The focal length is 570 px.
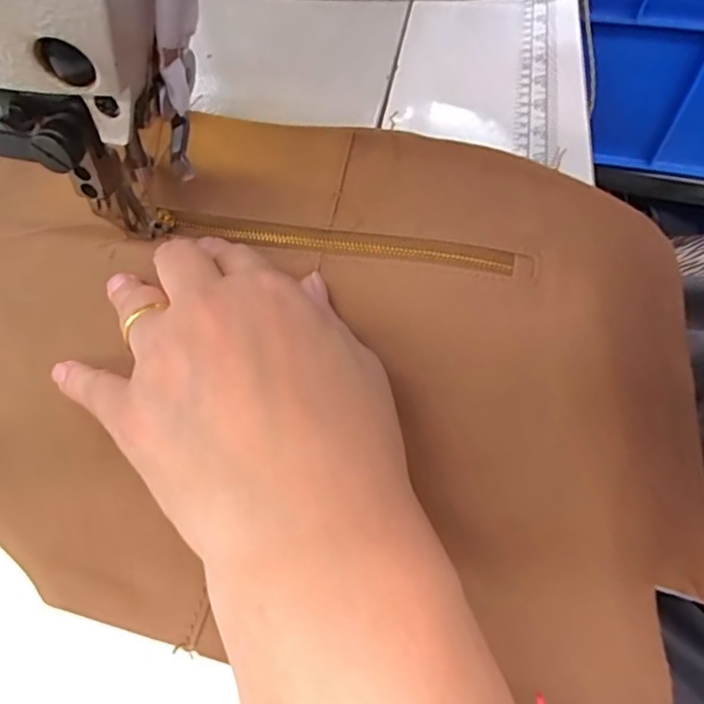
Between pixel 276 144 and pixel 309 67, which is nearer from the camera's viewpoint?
pixel 276 144

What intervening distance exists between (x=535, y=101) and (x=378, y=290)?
0.17 m

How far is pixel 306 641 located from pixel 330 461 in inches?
1.68

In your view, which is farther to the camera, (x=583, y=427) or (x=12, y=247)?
(x=12, y=247)

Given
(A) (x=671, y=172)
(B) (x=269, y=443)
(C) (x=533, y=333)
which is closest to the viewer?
(B) (x=269, y=443)

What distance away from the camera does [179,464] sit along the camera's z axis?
155 millimetres

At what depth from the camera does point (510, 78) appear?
0.35 m

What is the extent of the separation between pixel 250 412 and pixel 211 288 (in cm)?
5.0

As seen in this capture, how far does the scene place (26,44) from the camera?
15.8 centimetres

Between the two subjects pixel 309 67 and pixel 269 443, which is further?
pixel 309 67

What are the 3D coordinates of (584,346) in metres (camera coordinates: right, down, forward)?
(0.091, -0.002, 0.231)

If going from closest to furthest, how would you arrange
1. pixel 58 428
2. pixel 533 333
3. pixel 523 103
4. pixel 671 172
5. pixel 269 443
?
pixel 269 443, pixel 58 428, pixel 533 333, pixel 523 103, pixel 671 172

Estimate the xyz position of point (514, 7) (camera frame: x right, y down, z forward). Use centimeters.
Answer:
(10.7, -23.0, 39.7)

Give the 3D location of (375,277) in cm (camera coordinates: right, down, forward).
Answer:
(0.9, -3.2, 24.9)

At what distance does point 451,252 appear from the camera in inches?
9.88

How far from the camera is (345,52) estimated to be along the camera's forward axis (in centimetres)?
37.3

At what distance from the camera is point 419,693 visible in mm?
107

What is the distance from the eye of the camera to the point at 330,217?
26.1cm

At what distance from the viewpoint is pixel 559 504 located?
196 mm

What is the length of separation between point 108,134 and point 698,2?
61.5 cm

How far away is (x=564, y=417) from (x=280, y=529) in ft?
0.42

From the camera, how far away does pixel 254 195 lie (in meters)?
0.27

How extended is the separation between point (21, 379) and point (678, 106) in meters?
0.70
